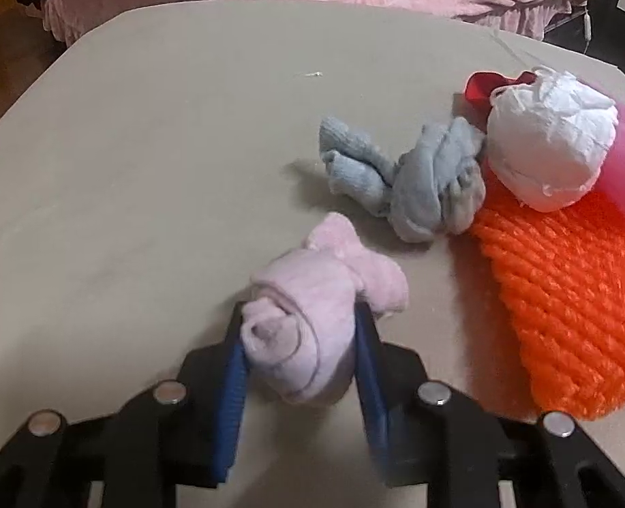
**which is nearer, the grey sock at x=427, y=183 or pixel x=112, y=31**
The grey sock at x=427, y=183, it seems.

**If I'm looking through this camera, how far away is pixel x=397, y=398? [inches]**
3.2 inches.

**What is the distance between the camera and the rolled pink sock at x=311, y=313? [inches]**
I'd say 4.2 inches.

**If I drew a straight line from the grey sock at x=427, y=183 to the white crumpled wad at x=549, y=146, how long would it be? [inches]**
Just about 1.9 inches.

